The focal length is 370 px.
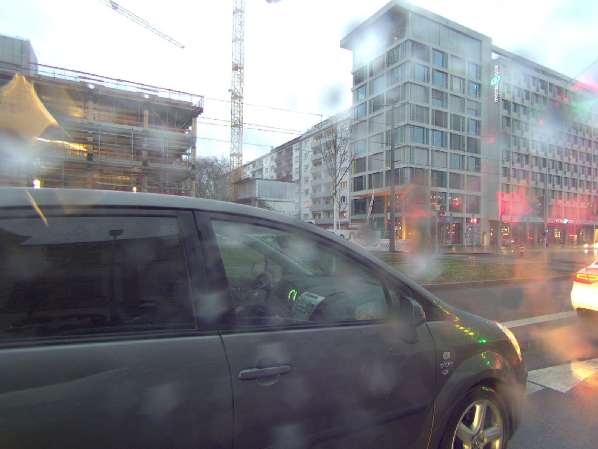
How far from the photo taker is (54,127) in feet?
123

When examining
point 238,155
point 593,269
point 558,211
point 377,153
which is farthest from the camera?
point 558,211

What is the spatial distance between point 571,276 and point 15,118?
45.8 m

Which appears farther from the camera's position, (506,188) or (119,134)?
(506,188)

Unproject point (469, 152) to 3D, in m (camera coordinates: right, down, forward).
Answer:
(28.89, -11.79, 61.82)

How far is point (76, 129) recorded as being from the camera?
4088 centimetres

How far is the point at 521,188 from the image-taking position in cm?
6687

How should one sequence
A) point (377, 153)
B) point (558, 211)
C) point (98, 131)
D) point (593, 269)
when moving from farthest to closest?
point (558, 211), point (377, 153), point (98, 131), point (593, 269)

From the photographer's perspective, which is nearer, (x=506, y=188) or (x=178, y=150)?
(x=178, y=150)

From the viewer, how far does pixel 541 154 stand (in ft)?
227

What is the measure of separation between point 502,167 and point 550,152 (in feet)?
50.1

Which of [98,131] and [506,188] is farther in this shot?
[506,188]

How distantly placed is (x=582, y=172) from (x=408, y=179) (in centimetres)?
4861

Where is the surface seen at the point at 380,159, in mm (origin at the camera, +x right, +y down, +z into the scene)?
(13307, -10183, 60006)

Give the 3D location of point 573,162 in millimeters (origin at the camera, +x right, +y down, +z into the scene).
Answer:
(56529, -12203, 74563)

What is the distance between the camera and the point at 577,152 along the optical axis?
7610 centimetres

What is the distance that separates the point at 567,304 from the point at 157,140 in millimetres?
42877

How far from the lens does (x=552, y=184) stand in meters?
70.9

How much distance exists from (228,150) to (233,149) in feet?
2.79

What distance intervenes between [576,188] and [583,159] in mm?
7008

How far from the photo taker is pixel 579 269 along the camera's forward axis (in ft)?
18.3

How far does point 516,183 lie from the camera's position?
6559 centimetres

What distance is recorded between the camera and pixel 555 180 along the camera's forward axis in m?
72.3
